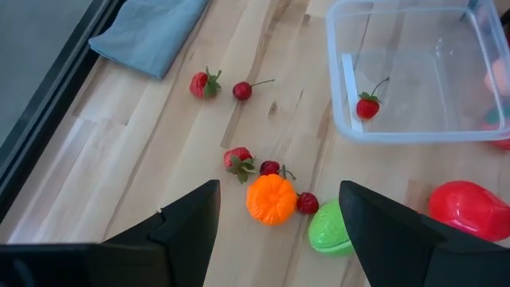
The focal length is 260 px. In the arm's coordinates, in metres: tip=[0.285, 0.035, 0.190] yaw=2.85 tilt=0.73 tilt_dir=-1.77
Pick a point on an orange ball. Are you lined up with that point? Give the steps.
Orange ball: at (270, 198)
Where the gripper would land, going straight down: (280, 224)
Gap right in the image: about -0.009 m
Gap up in the image: about 0.024 m
Image right, in the arm's axes = (cos(yaw), sin(yaw)) = (cos(2.85), sin(2.85)) = (-0.958, 0.287)
Image up, in the arm's axes = (-sin(yaw), cos(yaw)) = (-0.287, -0.958)
Move = gap right * image right + gap up * image up = -0.009 * (-0.958, 0.287) + 0.024 * (-0.287, -0.958) = (0.002, -0.026) m
Goal = tip + move = (0.285, 0.035) + (0.002, -0.026) = (0.287, 0.009) m
Distance to move = sqrt(0.002^2 + (-0.026)^2) = 0.026 m
Lined up (within 0.02 m)? 0.026 >= 0.02, so no
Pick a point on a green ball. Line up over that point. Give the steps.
Green ball: at (331, 232)
Where the gripper would land, going straight down: (280, 224)
Gap right in the image: about 0.048 m
Gap up in the image: about -0.009 m
Image right, in the arm's axes = (cos(yaw), sin(yaw)) = (cos(2.85), sin(2.85)) = (-0.958, 0.287)
Image up, in the arm's axes = (-sin(yaw), cos(yaw)) = (-0.287, -0.958)
Move = gap right * image right + gap up * image up = 0.048 * (-0.958, 0.287) + (-0.009) * (-0.287, -0.958) = (-0.043, 0.022) m
Goal = tip + move = (0.285, 0.035) + (-0.043, 0.022) = (0.242, 0.057) m
Distance to move = sqrt((-0.043)^2 + 0.022^2) = 0.048 m
Lined up before the move (within 0.02 m)? 0.048 >= 0.02, so no
